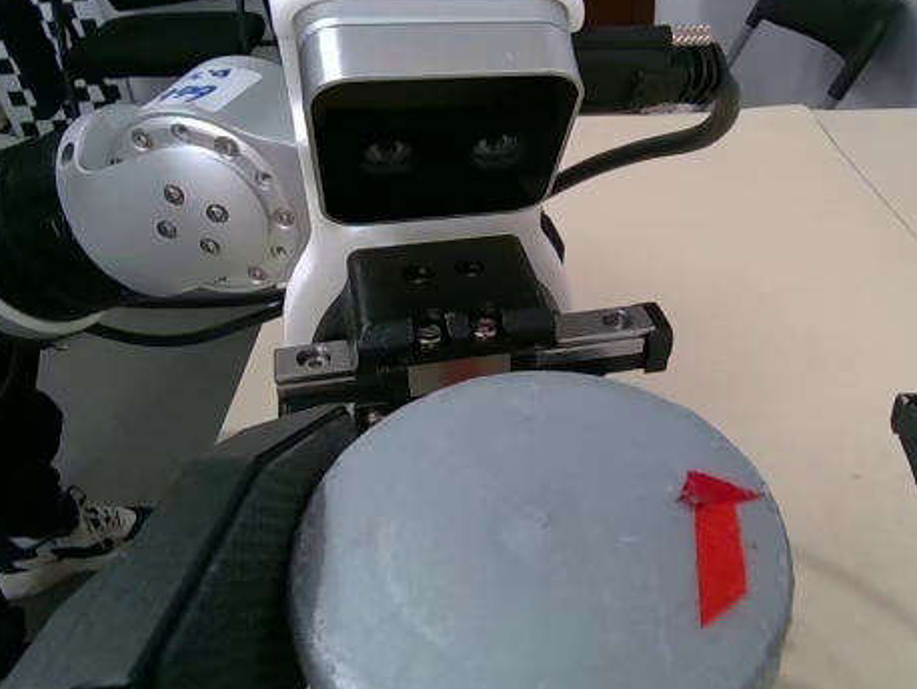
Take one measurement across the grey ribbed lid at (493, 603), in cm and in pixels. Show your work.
Actual size ~ 4.4 cm
Edge pixels: (291, 603), (791, 603)
Apparent size = 791 - 291 = 500 px
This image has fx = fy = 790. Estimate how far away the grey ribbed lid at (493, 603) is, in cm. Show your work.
Depth = focal length * actual size / apparent size = 790 * 4.4 / 500 = 7.0 cm
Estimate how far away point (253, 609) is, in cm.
6.5
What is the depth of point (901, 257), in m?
0.460
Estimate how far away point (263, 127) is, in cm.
20.1
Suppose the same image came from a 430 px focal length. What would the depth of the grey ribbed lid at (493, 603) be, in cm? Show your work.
Depth = focal length * actual size / apparent size = 430 * 4.4 / 500 = 3.8 cm
